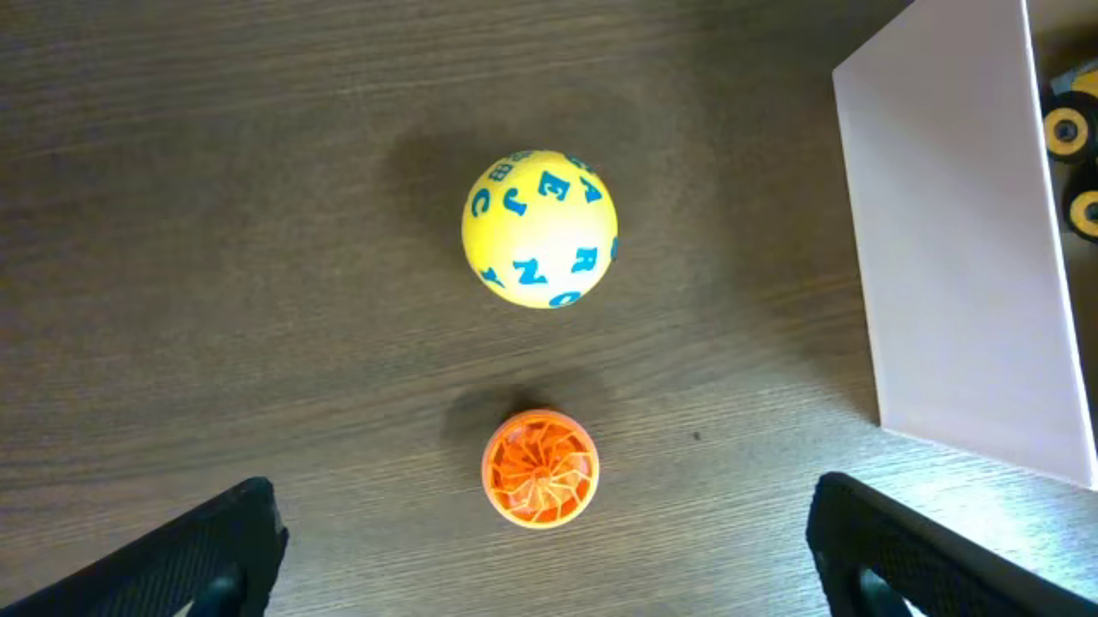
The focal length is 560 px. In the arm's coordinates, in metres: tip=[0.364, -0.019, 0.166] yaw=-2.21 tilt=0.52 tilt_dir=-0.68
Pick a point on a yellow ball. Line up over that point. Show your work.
Yellow ball: pixel (539, 220)
Where the gripper would land: (540, 407)
Gap right in the image: about -0.002 m
Gap up in the image: about 0.075 m
Image right, in the arm's axes = (cos(yaw), sin(yaw)) = (cos(-2.21), sin(-2.21)) = (-0.597, -0.803)
Image up, in the arm's axes = (-sin(yaw), cos(yaw)) = (0.803, -0.597)
Move = gap right * image right + gap up * image up = -0.002 * (-0.597, -0.803) + 0.075 * (0.803, -0.597) = (0.061, -0.043) m
Goal = tip + move = (0.364, -0.019) + (0.061, -0.043) = (0.425, -0.062) m
Length of the move = sqrt(0.061^2 + (-0.043)^2) = 0.075 m
Already lined up (within 0.02 m)? 0.075 >= 0.02, so no
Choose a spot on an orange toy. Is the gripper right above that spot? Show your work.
Orange toy: pixel (539, 468)
Where the gripper would land: (540, 407)
Gap right in the image: about 0.000 m
Gap up in the image: about -0.025 m
Image right, in the arm's axes = (cos(yaw), sin(yaw)) = (cos(-2.21), sin(-2.21)) = (-0.597, -0.803)
Image up, in the arm's axes = (-sin(yaw), cos(yaw)) = (0.803, -0.597)
Move = gap right * image right + gap up * image up = 0.000 * (-0.597, -0.803) + (-0.025) * (0.803, -0.597) = (-0.020, 0.015) m
Goal = tip + move = (0.364, -0.019) + (-0.020, 0.015) = (0.344, -0.004) m
Length of the move = sqrt((-0.020)^2 + 0.015^2) = 0.025 m
Lined up (within 0.02 m)? 0.025 >= 0.02, so no
